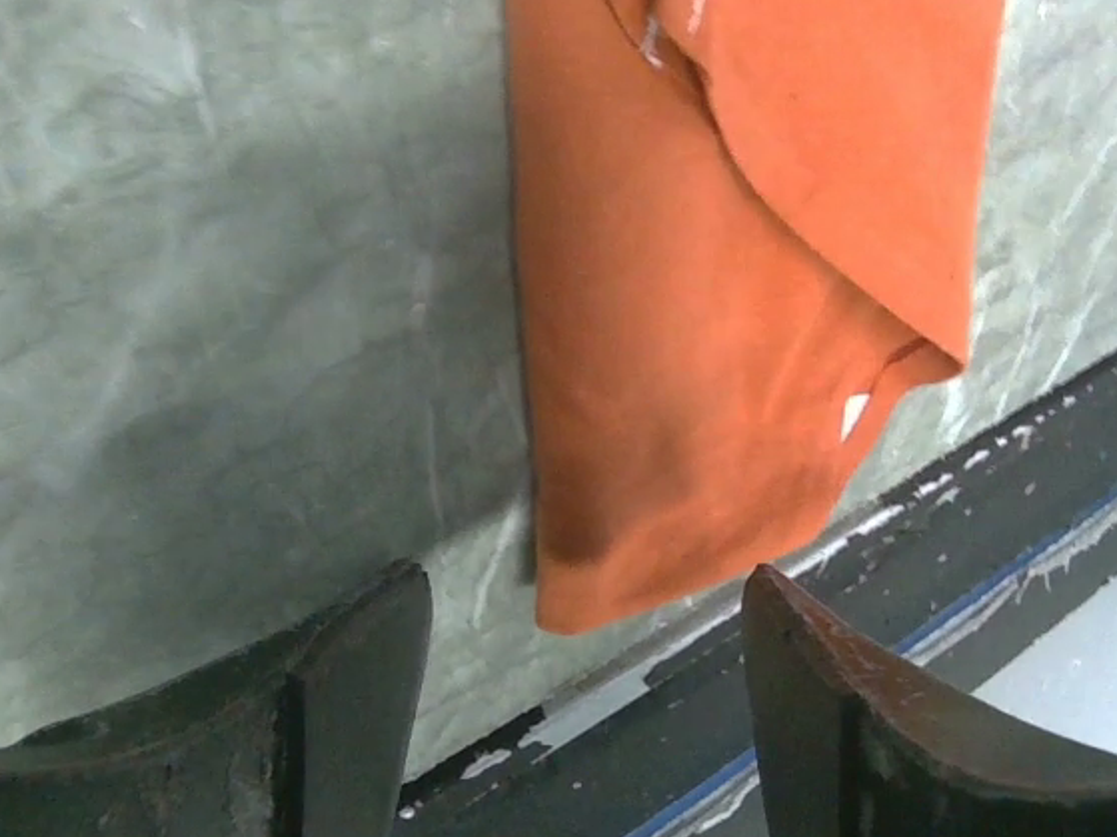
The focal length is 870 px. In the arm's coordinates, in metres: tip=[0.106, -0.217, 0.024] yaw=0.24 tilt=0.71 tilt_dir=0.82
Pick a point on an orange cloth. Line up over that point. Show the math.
Orange cloth: at (750, 122)
Where the gripper would land: (539, 537)
Offset right in the image ≈ 0.035 m
Offset up in the image ≈ 0.071 m
Image right, in the arm's axes = (cos(yaw), sin(yaw)) = (cos(0.24), sin(0.24)) = (0.971, 0.238)
Image up, in the arm's axes = (-sin(yaw), cos(yaw)) = (-0.238, 0.971)
Move = offset right × image right + offset up × image up = 0.035 × (0.971, 0.238) + 0.071 × (-0.238, 0.971) = (0.017, 0.077) m
Target = tip + move = (0.106, -0.217) + (0.017, 0.077) = (0.123, -0.140) m
Length of the move = √(0.017² + 0.077²) = 0.079 m
Lined up before the move (within 0.02 m)? 0.079 ≥ 0.02, so no
